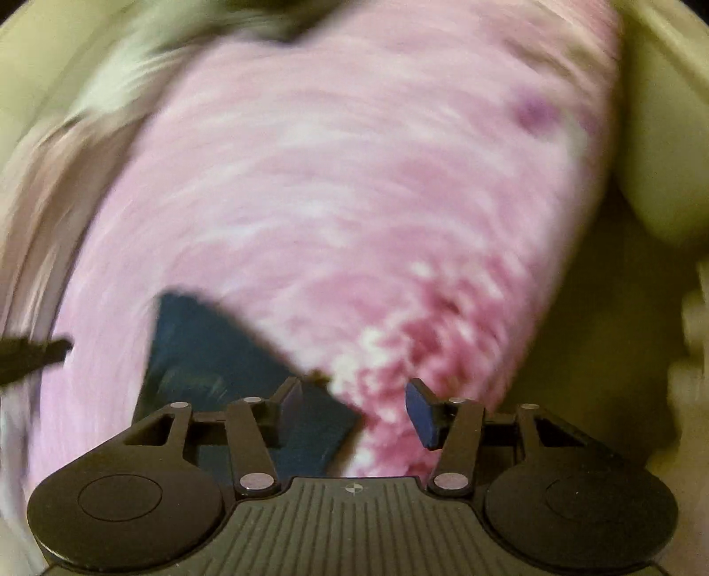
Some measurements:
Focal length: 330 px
The distance from the camera to the pants near (221,368) is 11.6 inches.
In the depth comparison of pixel (400,43) and pixel (260,98), the closer one is pixel (400,43).
Between pixel (195,72) and pixel (522,488), the one closer to the camera is pixel (522,488).
In this image, the depth of pixel (373,384) is roughly 11.3 inches.
